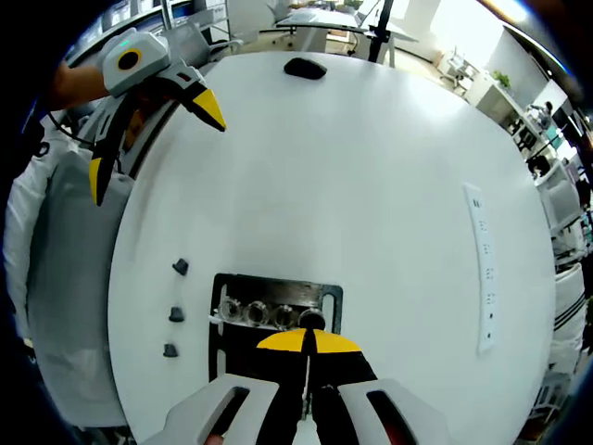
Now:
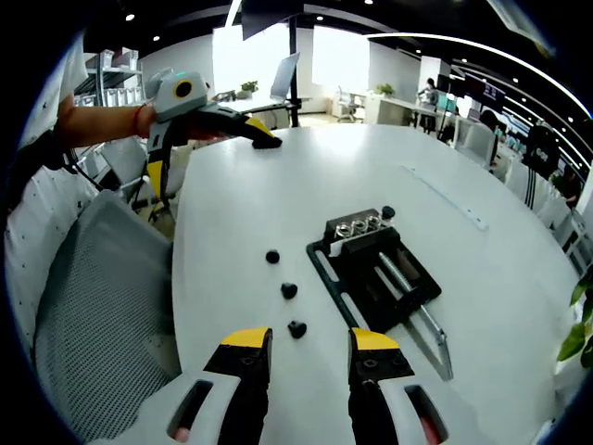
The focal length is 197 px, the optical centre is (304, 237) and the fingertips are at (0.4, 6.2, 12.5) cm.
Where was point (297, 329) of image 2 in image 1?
[169, 350]
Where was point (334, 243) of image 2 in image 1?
[217, 316]
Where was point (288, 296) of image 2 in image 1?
[175, 320]
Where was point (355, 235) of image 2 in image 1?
[242, 321]
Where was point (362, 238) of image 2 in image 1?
[246, 328]
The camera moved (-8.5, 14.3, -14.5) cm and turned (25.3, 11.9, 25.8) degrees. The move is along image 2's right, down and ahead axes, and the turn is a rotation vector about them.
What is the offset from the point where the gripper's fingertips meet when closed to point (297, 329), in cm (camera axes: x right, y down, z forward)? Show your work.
Same point in image 1: (169, 350)
Lens distortion: too large to triangulate
Depth by eye ≈ 18.4 cm
Right of the camera ≈ -0.7 cm
Down from the camera ≈ 9.3 cm
Offset = (right, down, depth) - fingertips = (-0.7, 9.3, 18.4) - (0.4, 6.2, 12.5) = (-1.1, 3.1, 5.9) cm
Between the fingers? no
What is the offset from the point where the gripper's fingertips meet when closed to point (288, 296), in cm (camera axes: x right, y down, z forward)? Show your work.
Same point in image 1: (175, 320)
Lens distortion: too large to triangulate
Depth by eye ≈ 21.7 cm
Right of the camera ≈ -1.8 cm
Down from the camera ≈ 6.7 cm
Offset = (right, down, depth) - fingertips = (-1.8, 6.7, 21.7) - (0.4, 6.2, 12.5) = (-2.2, 0.5, 9.2) cm
Between the fingers? no
